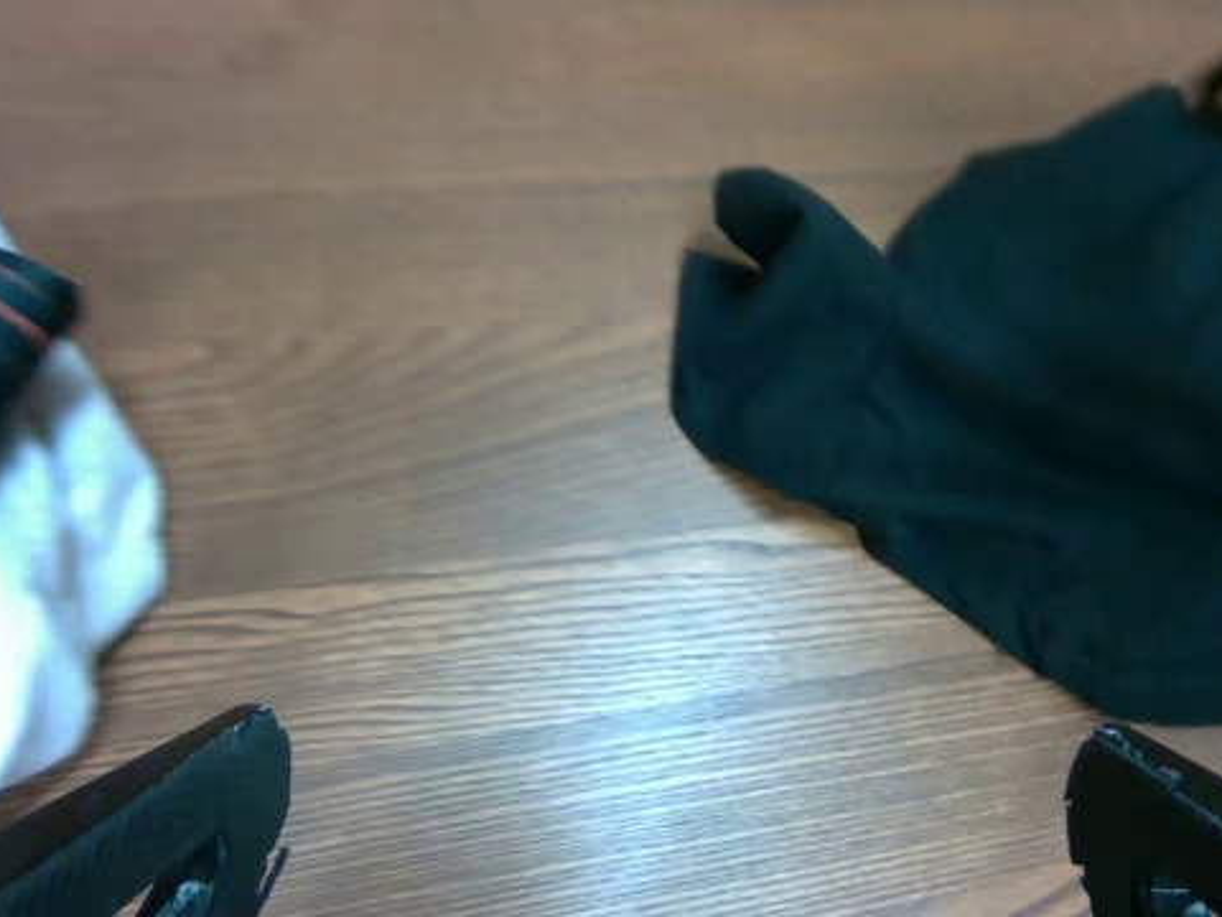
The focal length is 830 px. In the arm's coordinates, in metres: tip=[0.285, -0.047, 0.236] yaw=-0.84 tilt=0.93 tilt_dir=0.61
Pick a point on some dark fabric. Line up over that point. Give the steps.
Dark fabric: pixel (1131, 408)
Spot straight below the gripper: (572, 837)
Error right in the picture ≈ 0.279 m
Error up in the picture ≈ 0.209 m
Picture right, in the arm's axes = (cos(yaw), sin(yaw)) = (cos(-0.84), sin(-0.84)) = (0.667, -0.745)
Picture up, in the arm's axes = (-sin(yaw), cos(yaw)) = (0.745, 0.667)
Move = error right · picture right + error up · picture up = 0.279 · (0.667, -0.745) + 0.209 · (0.745, 0.667) = (0.342, -0.068) m
Target = tip + move = (0.285, -0.047) + (0.342, -0.068) = (0.627, -0.115) m
Distance to move = √(0.342² + (-0.068)²) = 0.349 m
Already lined up (within 0.02 m)? 0.349 ≥ 0.02, so no
